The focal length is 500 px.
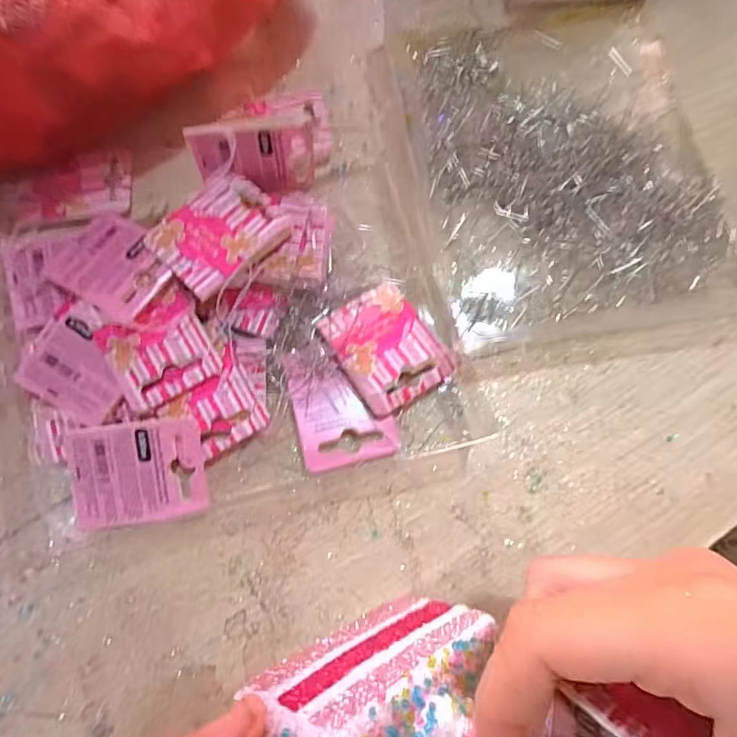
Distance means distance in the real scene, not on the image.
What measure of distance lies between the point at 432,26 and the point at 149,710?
37.7 cm

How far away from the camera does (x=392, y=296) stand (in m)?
0.248

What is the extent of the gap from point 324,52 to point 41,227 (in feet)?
0.622

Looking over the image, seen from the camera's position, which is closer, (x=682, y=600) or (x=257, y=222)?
(x=682, y=600)

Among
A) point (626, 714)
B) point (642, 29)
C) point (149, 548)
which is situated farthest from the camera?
point (642, 29)

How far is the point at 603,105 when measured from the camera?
284mm

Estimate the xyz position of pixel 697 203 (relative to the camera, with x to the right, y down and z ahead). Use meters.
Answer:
(0.174, -0.087, 0.263)

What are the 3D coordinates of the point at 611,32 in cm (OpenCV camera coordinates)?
(14.5, -20.1, 29.8)

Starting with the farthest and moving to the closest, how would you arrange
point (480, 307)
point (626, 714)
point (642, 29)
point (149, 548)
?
point (642, 29) → point (480, 307) → point (149, 548) → point (626, 714)

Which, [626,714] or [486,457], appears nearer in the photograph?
[626,714]

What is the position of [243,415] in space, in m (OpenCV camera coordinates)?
(-0.058, 0.022, 0.232)

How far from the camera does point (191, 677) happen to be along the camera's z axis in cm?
21.3

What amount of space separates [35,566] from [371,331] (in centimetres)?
18.6

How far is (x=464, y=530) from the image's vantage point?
228 mm

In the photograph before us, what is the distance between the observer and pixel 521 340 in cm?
24.9

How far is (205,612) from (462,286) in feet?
0.635

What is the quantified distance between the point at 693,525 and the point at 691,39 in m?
0.279

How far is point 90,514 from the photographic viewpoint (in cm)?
22.4

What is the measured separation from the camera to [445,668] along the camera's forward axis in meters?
0.159

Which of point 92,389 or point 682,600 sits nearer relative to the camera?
point 682,600

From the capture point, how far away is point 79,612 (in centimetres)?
21.9

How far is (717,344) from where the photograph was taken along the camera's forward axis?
0.819ft

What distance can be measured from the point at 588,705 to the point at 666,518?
0.118 m
